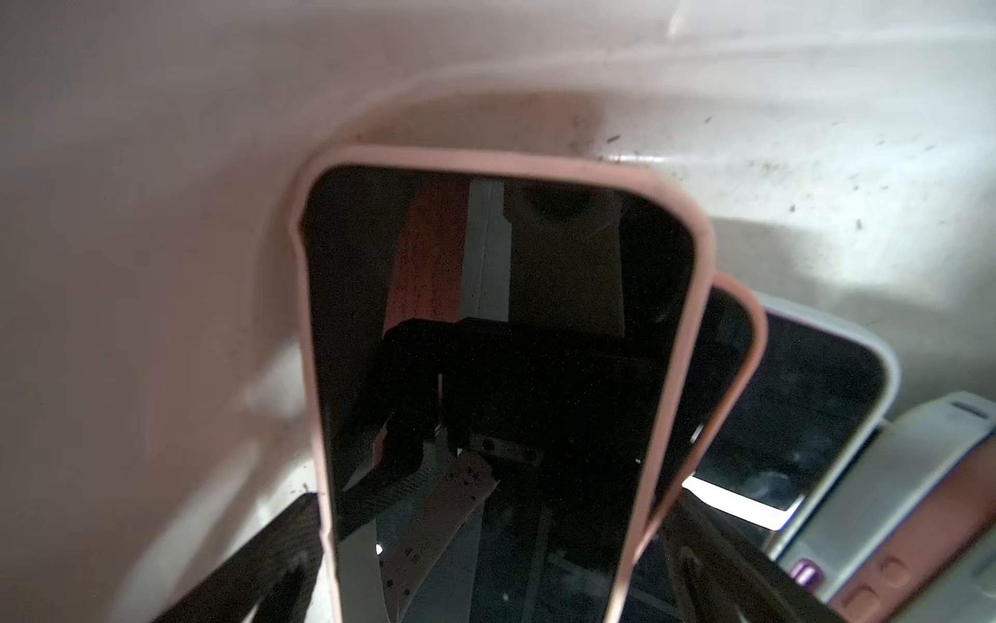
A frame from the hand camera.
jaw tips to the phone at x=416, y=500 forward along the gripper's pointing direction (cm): 0.7
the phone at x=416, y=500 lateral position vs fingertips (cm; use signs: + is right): -2.4
